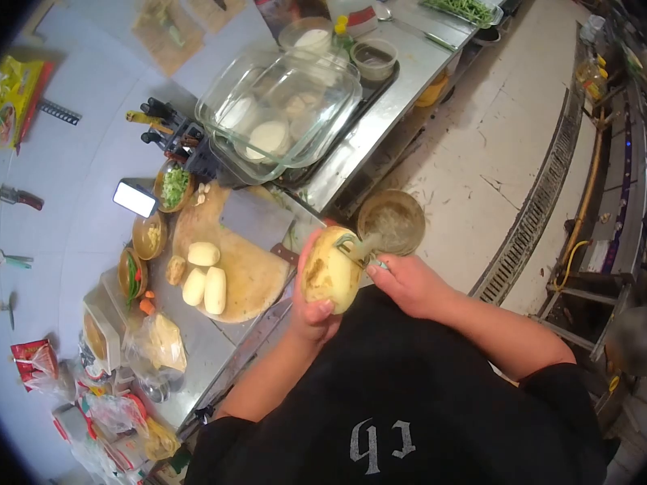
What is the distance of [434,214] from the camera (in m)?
1.345

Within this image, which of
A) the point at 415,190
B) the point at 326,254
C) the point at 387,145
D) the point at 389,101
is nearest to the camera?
the point at 326,254

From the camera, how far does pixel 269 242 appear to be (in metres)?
0.642

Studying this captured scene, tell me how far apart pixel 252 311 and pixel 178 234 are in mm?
364

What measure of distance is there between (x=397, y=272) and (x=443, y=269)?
1.157 metres

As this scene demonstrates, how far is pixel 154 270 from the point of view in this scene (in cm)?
77.8

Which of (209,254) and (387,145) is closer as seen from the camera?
(209,254)

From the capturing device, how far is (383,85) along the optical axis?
62.4cm

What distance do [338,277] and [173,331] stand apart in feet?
2.481

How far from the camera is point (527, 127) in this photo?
122.8 cm

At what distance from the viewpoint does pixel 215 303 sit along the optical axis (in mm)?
636

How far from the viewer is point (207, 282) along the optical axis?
64.3 cm

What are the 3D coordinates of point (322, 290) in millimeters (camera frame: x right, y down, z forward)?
(-1, 53, 273)

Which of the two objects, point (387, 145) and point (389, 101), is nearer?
point (389, 101)

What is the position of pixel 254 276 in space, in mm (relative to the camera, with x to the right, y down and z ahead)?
(-191, 92, 661)

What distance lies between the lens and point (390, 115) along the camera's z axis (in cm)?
64.4

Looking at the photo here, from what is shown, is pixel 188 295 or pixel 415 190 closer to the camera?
pixel 188 295

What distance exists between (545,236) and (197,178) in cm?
194.8

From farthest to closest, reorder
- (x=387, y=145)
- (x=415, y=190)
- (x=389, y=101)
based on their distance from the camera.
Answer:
(x=415, y=190)
(x=387, y=145)
(x=389, y=101)

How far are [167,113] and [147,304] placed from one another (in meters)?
0.685

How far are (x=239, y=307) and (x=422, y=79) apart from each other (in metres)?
0.879

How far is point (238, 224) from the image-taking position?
676mm

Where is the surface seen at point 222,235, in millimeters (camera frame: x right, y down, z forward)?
(-297, -21, 690)
